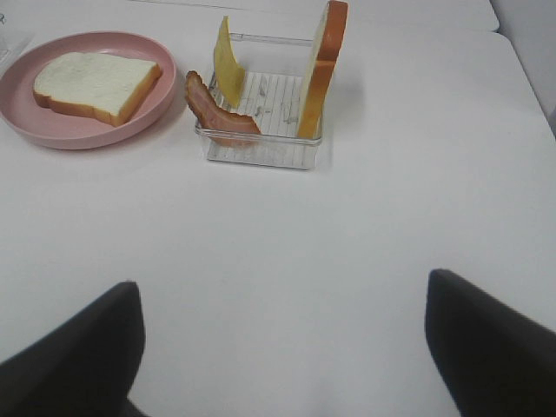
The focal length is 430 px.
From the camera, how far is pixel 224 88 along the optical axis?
0.52m

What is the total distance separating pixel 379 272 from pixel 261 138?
175 millimetres

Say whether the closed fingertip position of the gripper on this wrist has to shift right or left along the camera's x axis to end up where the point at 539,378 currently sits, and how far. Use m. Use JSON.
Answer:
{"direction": "right", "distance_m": 0.044}

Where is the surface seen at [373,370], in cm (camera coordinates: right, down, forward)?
(7.4, 13.9, 34.3)

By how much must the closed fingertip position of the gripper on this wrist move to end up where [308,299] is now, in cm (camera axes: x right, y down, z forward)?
(2.7, 6.1, 25.9)

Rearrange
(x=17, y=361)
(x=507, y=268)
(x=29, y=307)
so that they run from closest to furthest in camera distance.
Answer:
(x=17, y=361) → (x=29, y=307) → (x=507, y=268)

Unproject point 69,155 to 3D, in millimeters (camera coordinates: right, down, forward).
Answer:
(-229, -42, 479)

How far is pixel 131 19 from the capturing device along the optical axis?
0.67 metres

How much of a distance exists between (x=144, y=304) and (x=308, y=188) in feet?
0.65

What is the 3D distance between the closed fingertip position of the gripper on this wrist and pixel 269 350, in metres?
0.25

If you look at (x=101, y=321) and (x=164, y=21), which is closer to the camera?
(x=101, y=321)

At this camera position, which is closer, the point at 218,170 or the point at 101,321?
the point at 101,321

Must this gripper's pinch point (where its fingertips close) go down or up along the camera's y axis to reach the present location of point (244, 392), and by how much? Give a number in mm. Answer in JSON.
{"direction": "down", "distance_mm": 119}

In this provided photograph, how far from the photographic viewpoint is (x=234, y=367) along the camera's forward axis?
34.0cm

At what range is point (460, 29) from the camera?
26.65 inches

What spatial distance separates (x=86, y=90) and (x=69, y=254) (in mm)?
210

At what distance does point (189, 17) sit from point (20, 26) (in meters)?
0.24

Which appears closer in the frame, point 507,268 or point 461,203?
point 507,268

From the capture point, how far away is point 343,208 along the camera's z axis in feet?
1.46

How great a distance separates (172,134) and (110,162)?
75mm

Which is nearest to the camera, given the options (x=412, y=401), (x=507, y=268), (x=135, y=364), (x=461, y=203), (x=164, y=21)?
(x=135, y=364)

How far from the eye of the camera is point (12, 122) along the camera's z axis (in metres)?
0.48

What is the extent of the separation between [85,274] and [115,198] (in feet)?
0.28

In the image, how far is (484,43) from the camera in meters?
0.65

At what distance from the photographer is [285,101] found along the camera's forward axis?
553mm

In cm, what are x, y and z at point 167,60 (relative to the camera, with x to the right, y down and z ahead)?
(-14.2, -17.0, 55.8)

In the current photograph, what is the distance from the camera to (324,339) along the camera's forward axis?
1.171 ft
